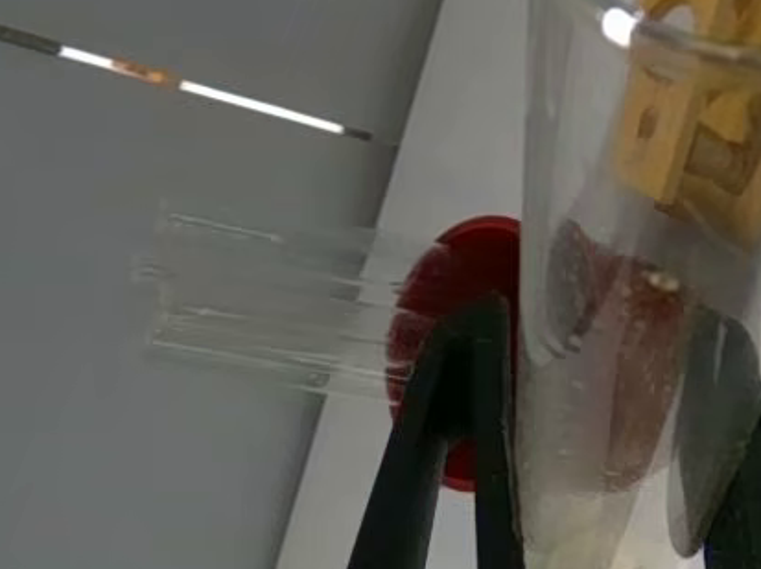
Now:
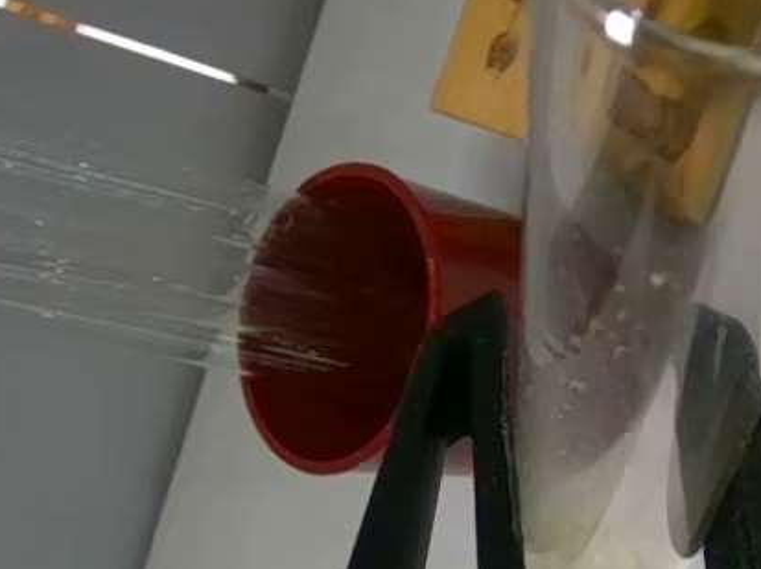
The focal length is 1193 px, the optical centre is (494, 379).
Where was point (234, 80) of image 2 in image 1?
[341, 129]
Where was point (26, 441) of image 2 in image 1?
[165, 470]
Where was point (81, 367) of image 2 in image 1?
[212, 401]
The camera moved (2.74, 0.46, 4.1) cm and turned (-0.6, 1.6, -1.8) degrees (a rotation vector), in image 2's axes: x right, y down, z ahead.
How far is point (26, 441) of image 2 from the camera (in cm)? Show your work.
Match in image 1: (165, 470)
Lens distortion: small
With the camera's turn undone = (165, 470) rotated by (0.6, -1.6, 1.8) degrees = (127, 447)
Shift in x = 127 − 26 = 101 px
Pixels from centre = 127 − 494 = -367 px
Depth = (focal length × move right − pixels from centre × move ahead) / shift = (1193 × 2.74 − (-367) × 4.1) / 101 = (3268.82 − (-1504.7)) / 101 = 4773.52 / 101 = 47.3 cm
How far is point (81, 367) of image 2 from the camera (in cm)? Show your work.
Match in image 1: (212, 401)
Lens distortion: small
With the camera's turn undone = (212, 401) rotated by (0.6, -1.6, 1.8) degrees = (176, 379)
Shift in x = 176 − 81 = 95 px
Pixels from centre = 176 − 494 = -318 px
Depth = (focal length × move right − pixels from centre × move ahead) / shift = (1193 × 2.74 − (-318) × 4.1) / 95 = (3268.82 − (-1303.8)) / 95 = 4572.62 / 95 = 48.1 cm
